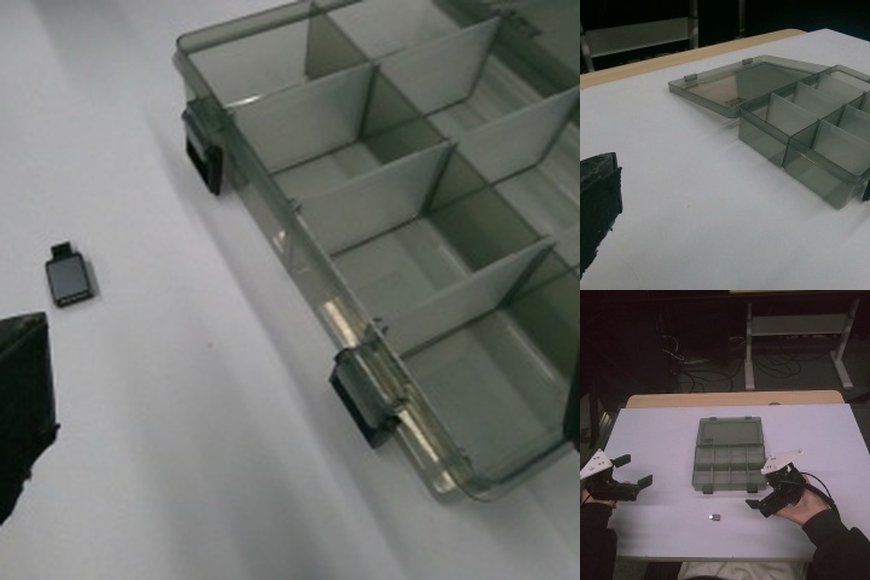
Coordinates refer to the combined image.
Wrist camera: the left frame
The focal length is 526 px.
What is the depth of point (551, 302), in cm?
16.8
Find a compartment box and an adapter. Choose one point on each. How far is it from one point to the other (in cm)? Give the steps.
Compartment box: pixel (469, 228), depth ≈ 19.0 cm
Adapter: pixel (68, 278), depth ≈ 19.5 cm
Offset across the image ≈ 14.8 cm
Depth offset = 19.5 − 19.0 = 0.5 cm
Distance = √(offset across the image² + depth offset²) = √(14.8² + 0.5²) = 14.8 cm
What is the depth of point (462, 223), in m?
0.19
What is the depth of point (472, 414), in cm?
17.4
